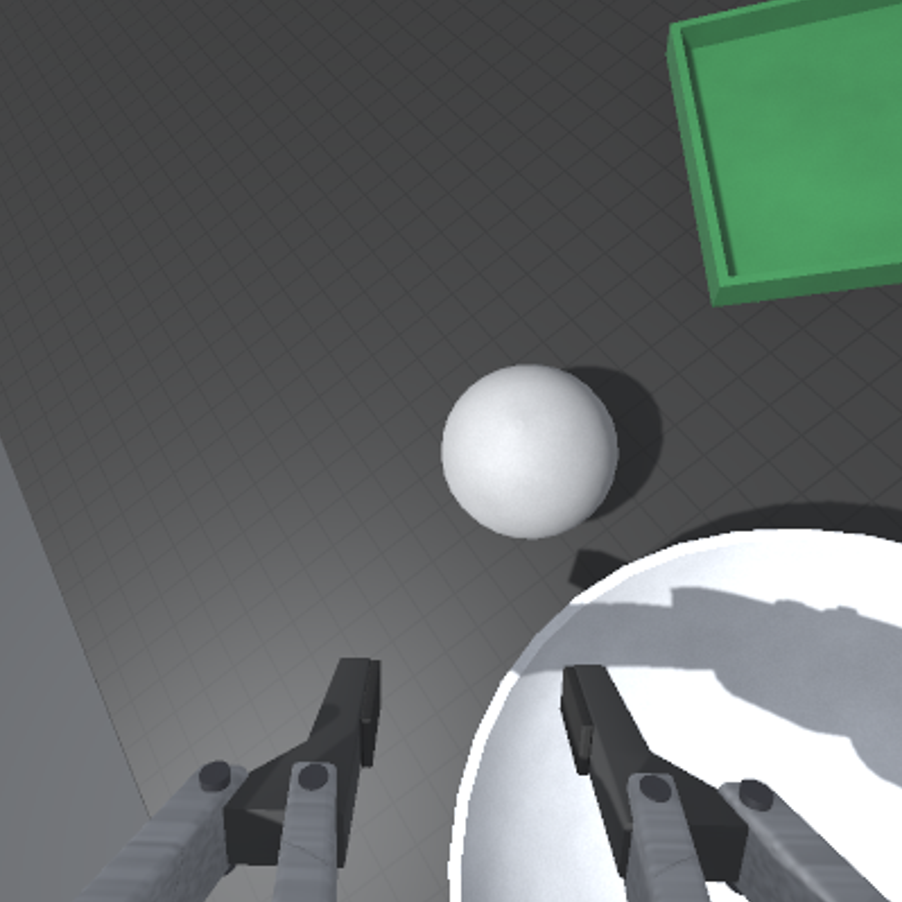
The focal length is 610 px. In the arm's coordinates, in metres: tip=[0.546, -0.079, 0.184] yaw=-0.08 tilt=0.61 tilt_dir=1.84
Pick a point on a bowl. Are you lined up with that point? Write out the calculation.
Bowl: at (855, 726)
Going straight down, the gripper lands at: (516, 660)
Offset right in the image ~ 0.098 m
Offset up in the image ~ -0.013 m
Image right, in the arm's axes = (cos(yaw), sin(yaw)) = (cos(-0.08), sin(-0.08)) = (0.997, -0.080)
Image up, in the arm's axes = (-sin(yaw), cos(yaw)) = (0.080, 0.997)
Move = offset right * image right + offset up * image up = 0.098 * (0.997, -0.080) + (-0.013) * (0.080, 0.997) = (0.097, -0.021) m
New position = tip + move = (0.546, -0.079) + (0.097, -0.021) = (0.643, -0.100) m
Distance to move = sqrt(0.097**2 + (-0.021)**2) = 0.099 m
Lined up (within 0.02 m)? 0.099 >= 0.02, so no
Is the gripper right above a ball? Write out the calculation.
Ball: at (530, 451)
Going straight down, the gripper lands at: (516, 660)
Offset right in the image ~ 0.010 m
Offset up in the image ~ 0.059 m
Image right, in the arm's axes = (cos(yaw), sin(yaw)) = (cos(-0.08), sin(-0.08)) = (0.997, -0.080)
Image up, in the arm's axes = (-sin(yaw), cos(yaw)) = (0.080, 0.997)
Move = offset right * image right + offset up * image up = 0.010 * (0.997, -0.080) + 0.059 * (0.080, 0.997) = (0.015, 0.058) m
New position = tip + move = (0.546, -0.079) + (0.015, 0.058) = (0.561, -0.021) m
Distance to move = sqrt(0.015**2 + 0.058**2) = 0.060 m
Lined up (within 0.02 m)? 0.060 >= 0.02, so no
